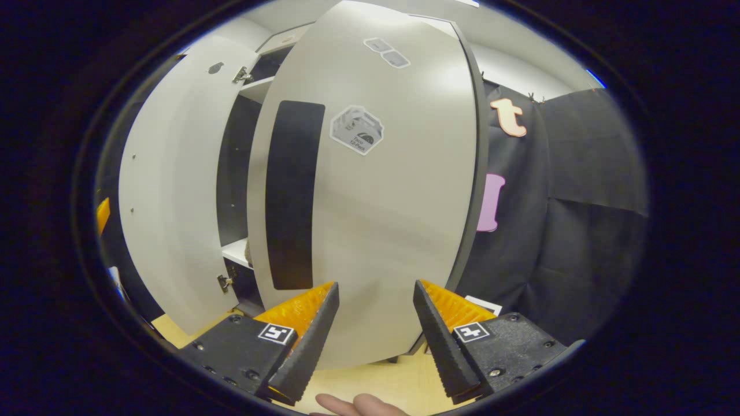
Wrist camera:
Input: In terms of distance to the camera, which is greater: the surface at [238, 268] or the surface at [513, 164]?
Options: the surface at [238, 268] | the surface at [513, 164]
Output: the surface at [513, 164]
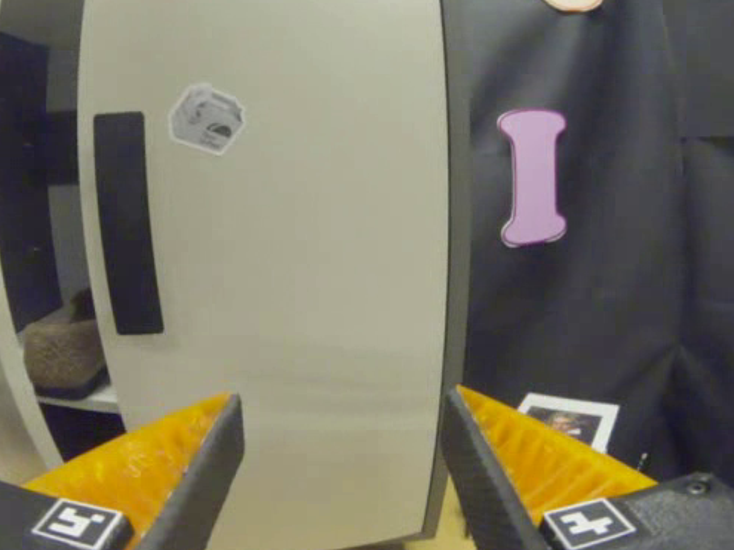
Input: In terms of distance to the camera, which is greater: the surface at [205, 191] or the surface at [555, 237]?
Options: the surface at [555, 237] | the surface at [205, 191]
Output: the surface at [555, 237]
